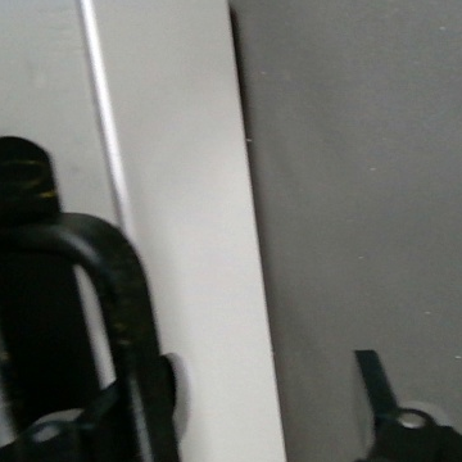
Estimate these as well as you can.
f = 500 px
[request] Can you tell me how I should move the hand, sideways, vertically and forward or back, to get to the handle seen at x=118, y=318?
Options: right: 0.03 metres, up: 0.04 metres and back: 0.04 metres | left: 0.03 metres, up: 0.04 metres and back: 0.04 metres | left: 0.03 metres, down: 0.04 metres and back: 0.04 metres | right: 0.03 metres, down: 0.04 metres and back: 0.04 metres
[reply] left: 0.03 metres, up: 0.04 metres and back: 0.04 metres
